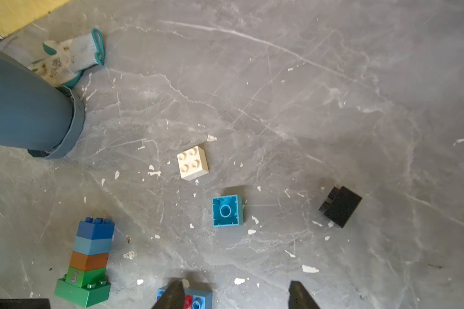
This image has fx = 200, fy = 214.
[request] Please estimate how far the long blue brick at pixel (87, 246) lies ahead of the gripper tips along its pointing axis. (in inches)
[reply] The long blue brick at pixel (87, 246): 5.6 in.
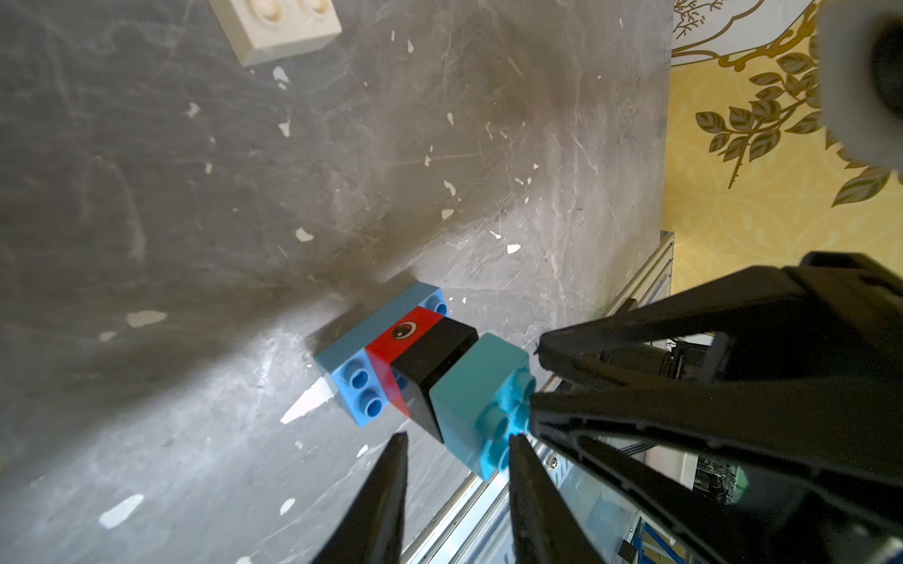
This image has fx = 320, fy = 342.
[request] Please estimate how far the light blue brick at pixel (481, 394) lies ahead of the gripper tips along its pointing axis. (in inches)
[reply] The light blue brick at pixel (481, 394): 0.4 in.
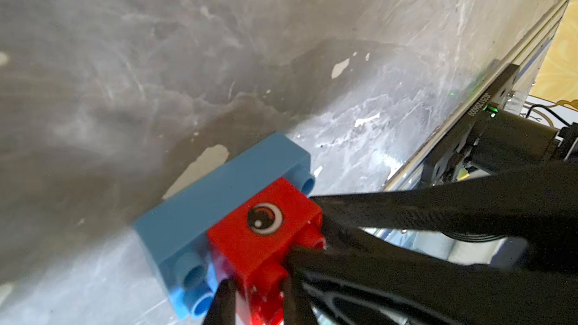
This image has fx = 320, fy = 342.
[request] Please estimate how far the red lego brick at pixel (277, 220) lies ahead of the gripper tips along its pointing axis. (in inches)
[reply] The red lego brick at pixel (277, 220): 0.6 in.
